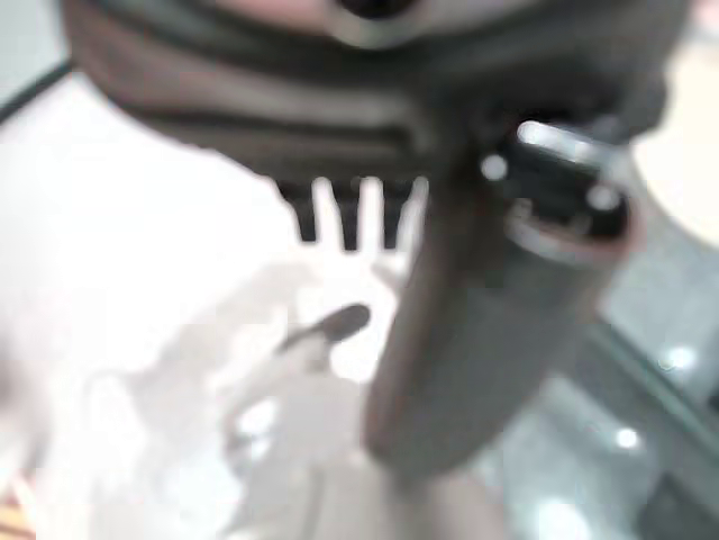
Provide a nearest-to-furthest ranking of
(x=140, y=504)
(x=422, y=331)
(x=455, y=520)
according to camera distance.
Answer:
(x=422, y=331) < (x=455, y=520) < (x=140, y=504)

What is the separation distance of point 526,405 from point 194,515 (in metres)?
0.62

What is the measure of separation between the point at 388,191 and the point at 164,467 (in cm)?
60.0

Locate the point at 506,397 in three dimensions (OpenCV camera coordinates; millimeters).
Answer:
(30, 26, 78)

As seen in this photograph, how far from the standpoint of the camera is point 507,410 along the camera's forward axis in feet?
0.27

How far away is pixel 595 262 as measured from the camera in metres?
0.05

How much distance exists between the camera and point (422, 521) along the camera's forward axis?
14.1 cm

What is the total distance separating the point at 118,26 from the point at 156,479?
66.4cm

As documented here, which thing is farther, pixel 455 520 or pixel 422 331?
pixel 455 520

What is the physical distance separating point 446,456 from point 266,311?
491mm

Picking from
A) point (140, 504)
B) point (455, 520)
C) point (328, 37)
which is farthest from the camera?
point (140, 504)

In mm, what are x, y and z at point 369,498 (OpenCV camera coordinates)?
(-3, 97, 154)

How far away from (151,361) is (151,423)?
0.314 ft

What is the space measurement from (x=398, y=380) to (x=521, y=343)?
3.8 cm

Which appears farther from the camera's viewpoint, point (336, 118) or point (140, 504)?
point (140, 504)

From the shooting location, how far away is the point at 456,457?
0.10m

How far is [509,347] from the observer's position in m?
0.07

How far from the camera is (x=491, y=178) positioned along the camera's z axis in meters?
0.05

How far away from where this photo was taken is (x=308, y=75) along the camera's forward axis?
0.04 m

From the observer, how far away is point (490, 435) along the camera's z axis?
3.65 inches

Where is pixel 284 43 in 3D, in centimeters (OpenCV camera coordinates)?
(-1.0, -2.7, 3.9)

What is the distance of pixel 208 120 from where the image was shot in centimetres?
5.0

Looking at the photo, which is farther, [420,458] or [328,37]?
[420,458]
